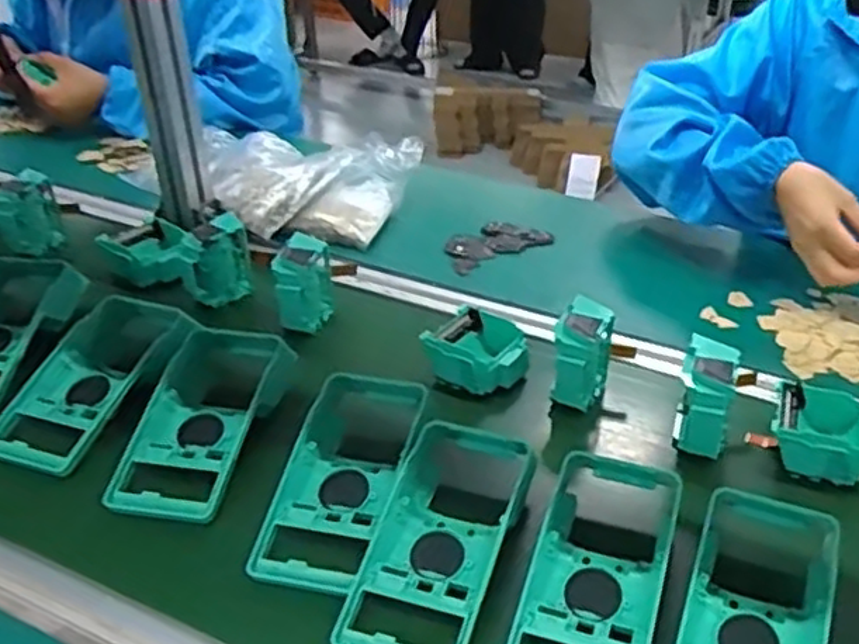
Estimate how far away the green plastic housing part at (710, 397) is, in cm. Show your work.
Endpoints: (714, 340), (696, 457)
Actual size ≈ 9.4 cm
Apparent size = √((714 − 696)² + (457 − 340)²) = 118 px
Focal length ≈ 830 px
Distance from the camera = focal length × actual size / apparent size = 830 × 9.4 / 118 = 66.1 cm
